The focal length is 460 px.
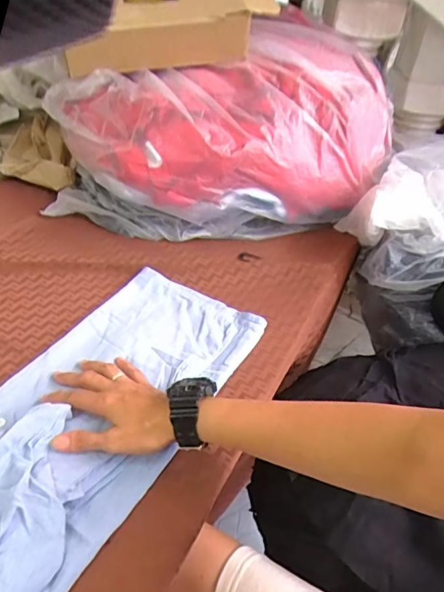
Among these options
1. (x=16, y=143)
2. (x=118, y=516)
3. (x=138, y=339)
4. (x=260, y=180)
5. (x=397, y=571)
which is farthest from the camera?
(x=16, y=143)

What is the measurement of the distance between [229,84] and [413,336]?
1.574 ft

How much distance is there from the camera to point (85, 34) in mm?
679

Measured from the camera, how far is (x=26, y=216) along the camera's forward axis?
74.0cm

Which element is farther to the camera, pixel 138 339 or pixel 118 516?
pixel 138 339

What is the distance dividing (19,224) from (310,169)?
18.38 inches

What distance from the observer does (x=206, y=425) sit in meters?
0.429

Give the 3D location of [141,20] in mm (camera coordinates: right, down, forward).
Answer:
(-115, -393, 649)

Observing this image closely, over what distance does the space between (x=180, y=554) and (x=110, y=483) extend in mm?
95

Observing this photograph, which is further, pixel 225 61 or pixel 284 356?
pixel 225 61

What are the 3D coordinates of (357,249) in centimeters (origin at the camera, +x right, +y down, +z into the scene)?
(23.5, -8.1, 79.6)

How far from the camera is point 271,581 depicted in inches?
19.43

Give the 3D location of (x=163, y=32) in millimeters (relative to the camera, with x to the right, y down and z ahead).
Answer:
(-87, -393, 678)

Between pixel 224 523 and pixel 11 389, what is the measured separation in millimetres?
744

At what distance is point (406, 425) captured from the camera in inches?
14.51

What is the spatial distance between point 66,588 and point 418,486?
303 millimetres

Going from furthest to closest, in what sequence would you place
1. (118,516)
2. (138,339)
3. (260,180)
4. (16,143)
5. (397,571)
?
(16,143), (260,180), (138,339), (397,571), (118,516)

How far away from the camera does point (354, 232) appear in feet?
2.533

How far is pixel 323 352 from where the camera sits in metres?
1.310

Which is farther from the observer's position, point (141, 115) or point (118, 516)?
point (141, 115)

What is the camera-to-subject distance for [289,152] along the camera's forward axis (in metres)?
0.665

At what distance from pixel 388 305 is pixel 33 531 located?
569 mm

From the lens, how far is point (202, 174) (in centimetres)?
63.4
